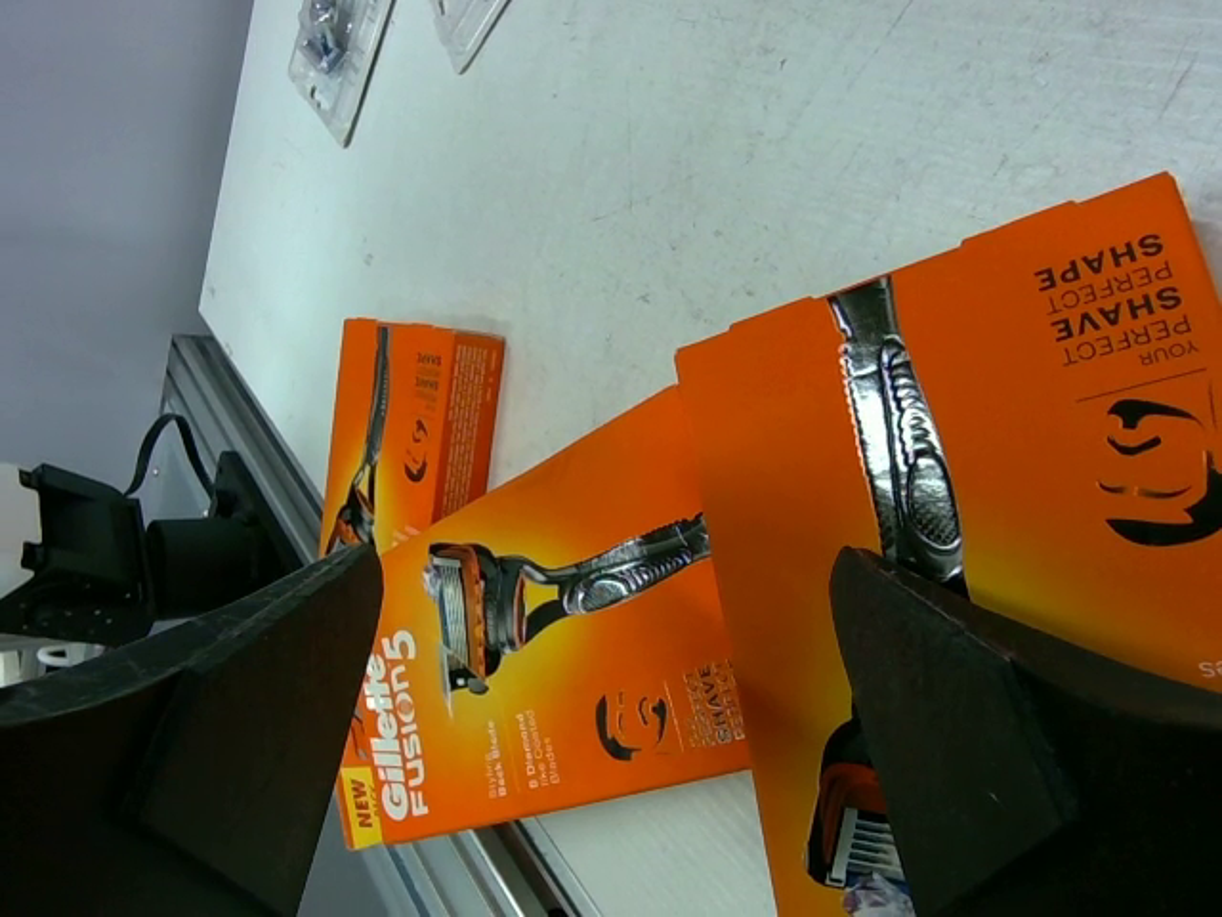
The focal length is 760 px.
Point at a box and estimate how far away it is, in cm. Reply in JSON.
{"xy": [548, 673], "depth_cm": 22.8}
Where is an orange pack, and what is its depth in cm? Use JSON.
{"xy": [990, 415], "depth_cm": 13.6}
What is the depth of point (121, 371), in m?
0.66
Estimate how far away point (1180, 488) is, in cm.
11.9
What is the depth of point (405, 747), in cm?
26.7
